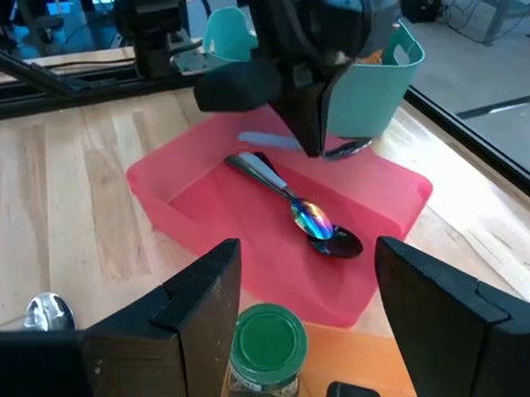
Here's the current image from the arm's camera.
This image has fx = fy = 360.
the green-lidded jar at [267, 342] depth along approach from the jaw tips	2.3 in
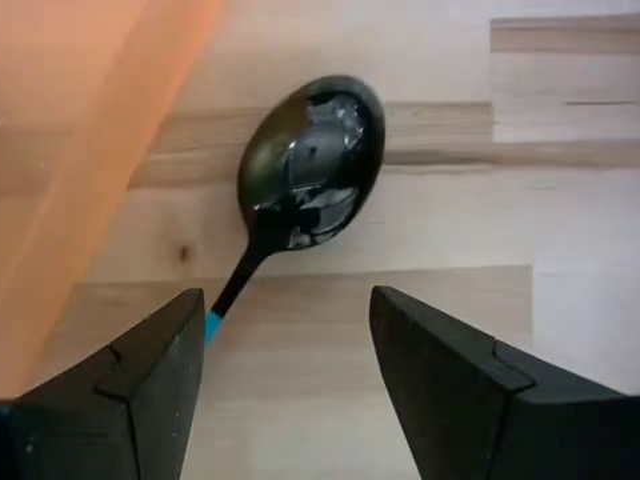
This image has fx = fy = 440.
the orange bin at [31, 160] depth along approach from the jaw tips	2.1 in
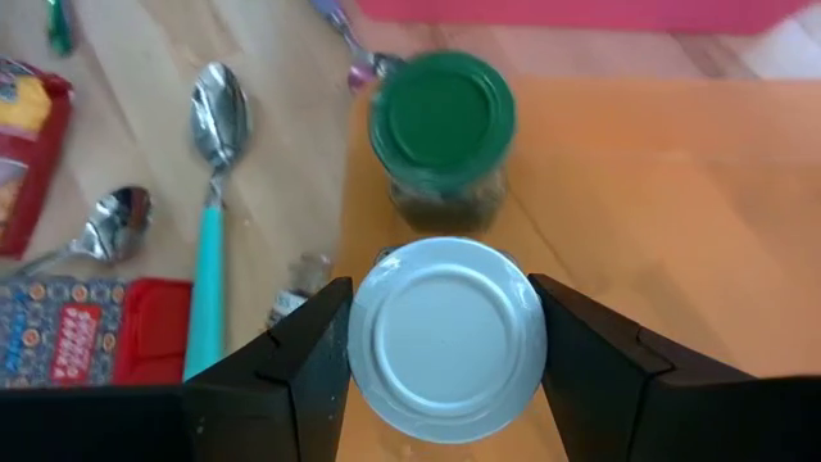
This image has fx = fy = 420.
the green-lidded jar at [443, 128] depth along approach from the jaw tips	1.1 in
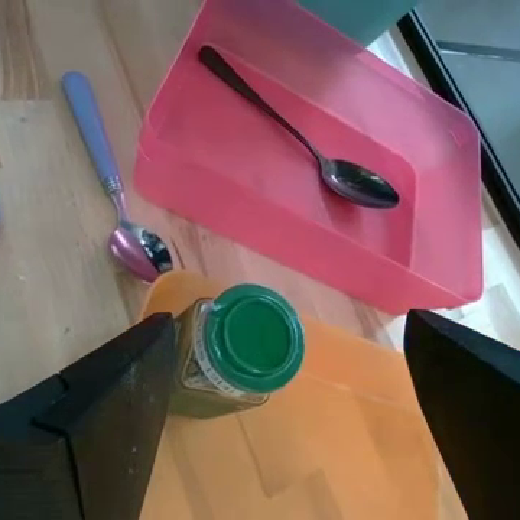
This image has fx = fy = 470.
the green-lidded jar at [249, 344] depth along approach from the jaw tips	2.6 in
